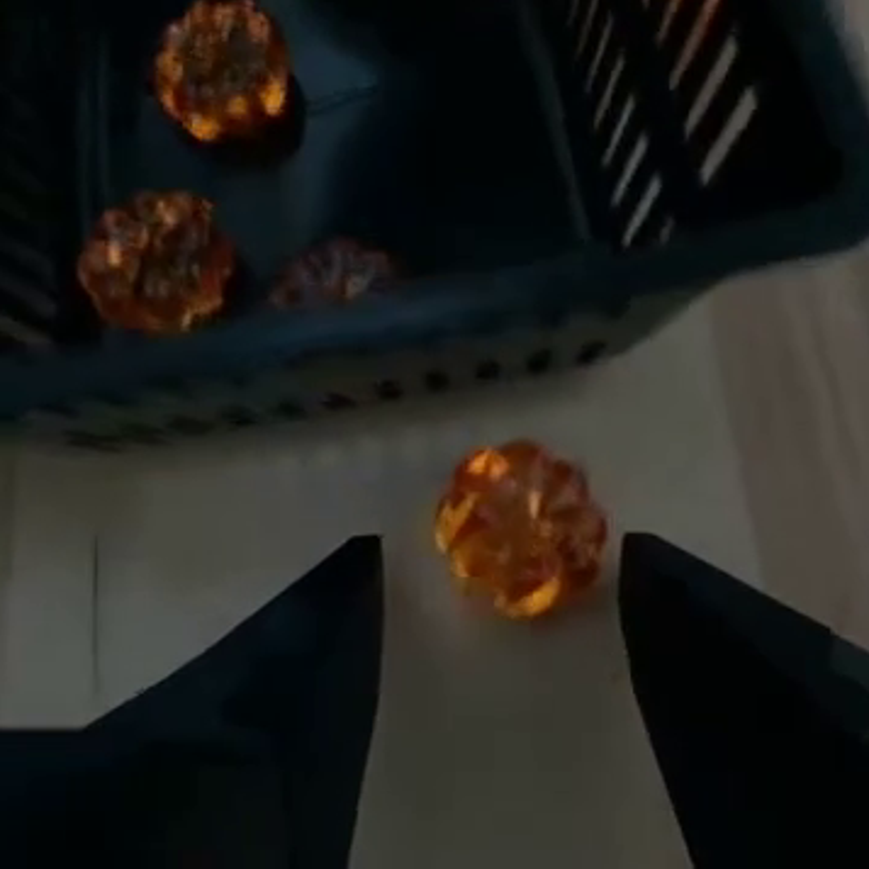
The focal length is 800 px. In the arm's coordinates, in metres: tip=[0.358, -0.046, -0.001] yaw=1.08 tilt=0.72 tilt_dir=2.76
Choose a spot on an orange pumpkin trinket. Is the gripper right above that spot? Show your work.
Orange pumpkin trinket: at (519, 522)
Going straight down, the gripper lands at: (498, 571)
Gap right in the image ≈ 0.003 m
Gap up in the image ≈ 0.005 m
Image right, in the arm's axes = (cos(yaw), sin(yaw)) = (cos(1.08), sin(1.08)) = (0.471, 0.882)
Image up, in the arm's axes = (-sin(yaw), cos(yaw)) = (-0.882, 0.471)
Move = gap right × image right + gap up × image up = 0.003 × (0.471, 0.882) + 0.005 × (-0.882, 0.471) = (-0.003, 0.005) m
Goal = tip + move = (0.358, -0.046) + (-0.003, 0.005) = (0.355, -0.041) m
Length of the move = √((-0.003)² + 0.005²) = 0.006 m
Lined up (within 0.02 m)? 0.006 < 0.02, so yes
